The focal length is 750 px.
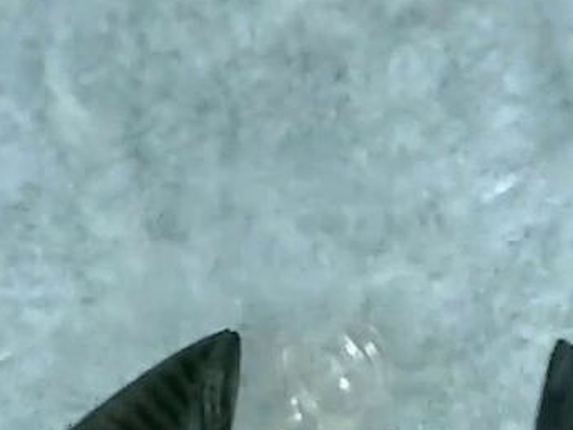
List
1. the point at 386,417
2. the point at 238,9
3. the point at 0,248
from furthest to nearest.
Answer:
the point at 386,417
the point at 0,248
the point at 238,9

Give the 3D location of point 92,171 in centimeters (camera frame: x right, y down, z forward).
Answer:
(-3.1, -0.7, 12.0)

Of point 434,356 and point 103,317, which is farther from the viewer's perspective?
point 434,356

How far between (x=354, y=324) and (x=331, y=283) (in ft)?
0.05

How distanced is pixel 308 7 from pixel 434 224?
0.05 m

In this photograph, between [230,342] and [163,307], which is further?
[163,307]

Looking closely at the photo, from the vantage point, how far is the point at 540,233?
0.14m

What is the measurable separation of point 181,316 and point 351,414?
0.172 feet

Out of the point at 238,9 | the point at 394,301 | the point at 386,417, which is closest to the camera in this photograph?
the point at 238,9

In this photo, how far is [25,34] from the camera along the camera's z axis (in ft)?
0.34

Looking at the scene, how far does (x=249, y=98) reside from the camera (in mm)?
116

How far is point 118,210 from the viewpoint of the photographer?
126 mm

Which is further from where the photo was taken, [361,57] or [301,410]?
[301,410]

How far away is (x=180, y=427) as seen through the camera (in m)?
0.10

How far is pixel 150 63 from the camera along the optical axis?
110 millimetres

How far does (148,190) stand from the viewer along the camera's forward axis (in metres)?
0.12

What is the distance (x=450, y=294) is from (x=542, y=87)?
0.158 feet

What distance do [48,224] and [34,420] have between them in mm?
53

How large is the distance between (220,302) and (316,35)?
57 millimetres

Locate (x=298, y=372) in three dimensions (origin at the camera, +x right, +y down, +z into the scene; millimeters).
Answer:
(3, 34, 160)

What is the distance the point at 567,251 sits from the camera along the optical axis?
0.15m

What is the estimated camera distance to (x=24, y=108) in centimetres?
11.2

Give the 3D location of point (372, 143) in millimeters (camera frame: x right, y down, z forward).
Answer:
(15, -12, 125)
